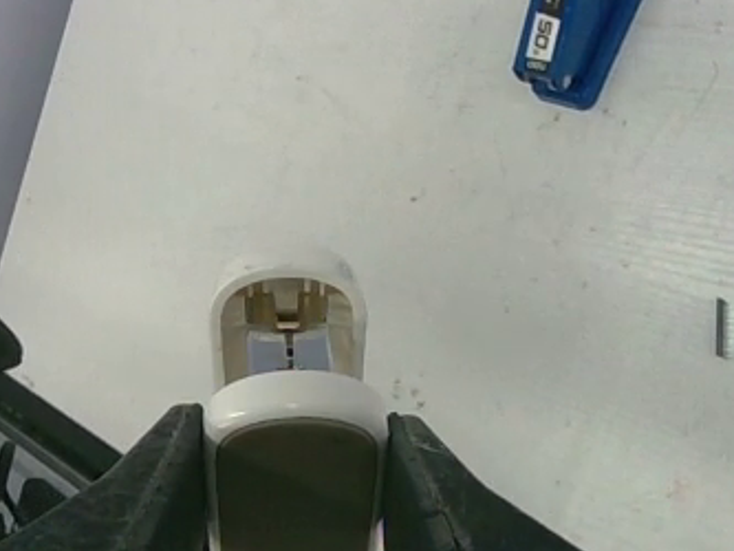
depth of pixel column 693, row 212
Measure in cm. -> 37.1 cm.
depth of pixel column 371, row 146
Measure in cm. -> 48.9 cm.
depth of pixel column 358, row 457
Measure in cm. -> 13.2 cm.
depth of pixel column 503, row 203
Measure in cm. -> 42.8 cm.
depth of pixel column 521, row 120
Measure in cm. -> 43.1 cm.
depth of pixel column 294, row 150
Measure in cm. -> 52.6 cm.
